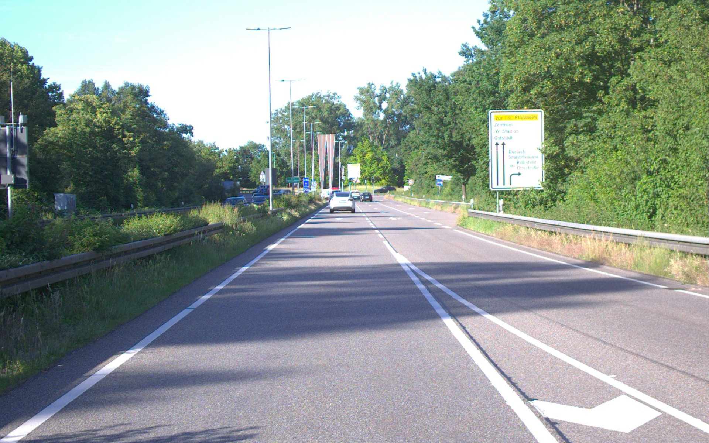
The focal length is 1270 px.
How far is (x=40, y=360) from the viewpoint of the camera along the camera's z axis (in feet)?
39.1

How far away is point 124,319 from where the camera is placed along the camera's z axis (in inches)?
616

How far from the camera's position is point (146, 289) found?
1832 cm

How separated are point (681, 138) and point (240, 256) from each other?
40.0 feet

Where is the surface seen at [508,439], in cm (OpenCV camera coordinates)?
(102, 143, 821)

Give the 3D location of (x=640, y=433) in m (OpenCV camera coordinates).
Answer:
(1.91, 1.42, 8.36)

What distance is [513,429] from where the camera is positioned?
841cm

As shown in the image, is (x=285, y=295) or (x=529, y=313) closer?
(x=529, y=313)

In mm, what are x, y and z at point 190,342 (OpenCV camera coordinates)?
(-1711, 1322, 13406)

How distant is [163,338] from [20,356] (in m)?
2.23

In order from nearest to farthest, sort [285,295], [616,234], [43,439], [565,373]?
[43,439], [565,373], [285,295], [616,234]

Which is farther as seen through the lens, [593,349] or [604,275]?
[604,275]

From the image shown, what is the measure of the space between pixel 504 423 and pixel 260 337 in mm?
5618

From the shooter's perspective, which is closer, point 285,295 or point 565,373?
point 565,373

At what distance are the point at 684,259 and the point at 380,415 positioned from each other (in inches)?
614

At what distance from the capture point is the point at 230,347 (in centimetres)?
1306

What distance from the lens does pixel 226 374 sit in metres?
11.0

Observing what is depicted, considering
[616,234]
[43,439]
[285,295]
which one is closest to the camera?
[43,439]

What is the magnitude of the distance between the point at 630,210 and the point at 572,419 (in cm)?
2566

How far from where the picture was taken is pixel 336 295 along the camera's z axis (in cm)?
1955

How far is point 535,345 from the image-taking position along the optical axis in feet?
44.1

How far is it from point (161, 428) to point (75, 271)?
27.6ft

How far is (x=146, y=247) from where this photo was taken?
22026mm
